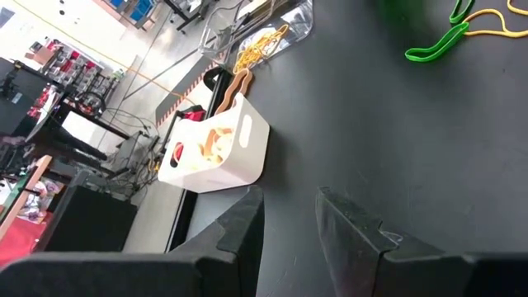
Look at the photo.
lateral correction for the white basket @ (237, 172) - Left.
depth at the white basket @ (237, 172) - 40.9 centimeters.
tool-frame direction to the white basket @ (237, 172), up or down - Down.
